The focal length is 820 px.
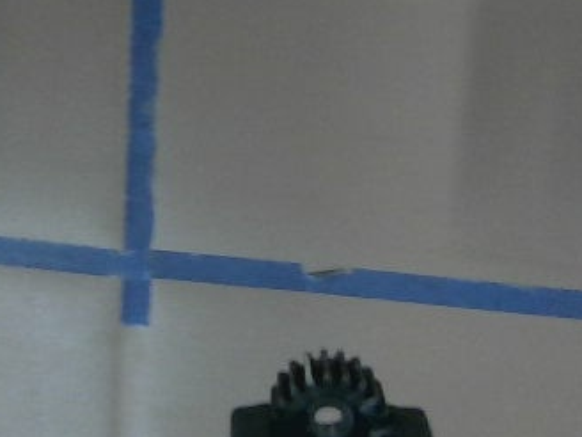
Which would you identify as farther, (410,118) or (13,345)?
(13,345)

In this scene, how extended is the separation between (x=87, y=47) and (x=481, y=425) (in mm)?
182

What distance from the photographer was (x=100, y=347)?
28.5 centimetres

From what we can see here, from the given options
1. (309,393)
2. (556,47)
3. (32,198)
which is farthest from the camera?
(32,198)

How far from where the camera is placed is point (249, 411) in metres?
0.160

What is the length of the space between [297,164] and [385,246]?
0.040 m

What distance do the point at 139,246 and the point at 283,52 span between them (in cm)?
8.0

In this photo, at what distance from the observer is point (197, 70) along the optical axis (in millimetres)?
259

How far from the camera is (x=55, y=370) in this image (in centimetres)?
28.8

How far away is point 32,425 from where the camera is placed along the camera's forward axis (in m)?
0.294

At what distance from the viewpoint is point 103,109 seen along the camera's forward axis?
0.263 meters

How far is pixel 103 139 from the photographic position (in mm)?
266

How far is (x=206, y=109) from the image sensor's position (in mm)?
262

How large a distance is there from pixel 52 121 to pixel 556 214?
16.6 centimetres

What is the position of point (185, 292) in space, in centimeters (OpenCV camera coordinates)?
(-3.6, 2.5, 27.8)

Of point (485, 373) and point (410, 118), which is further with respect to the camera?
point (485, 373)

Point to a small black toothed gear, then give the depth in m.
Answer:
(322, 416), 0.153 m

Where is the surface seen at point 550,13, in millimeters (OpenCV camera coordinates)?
(80, -63, 249)
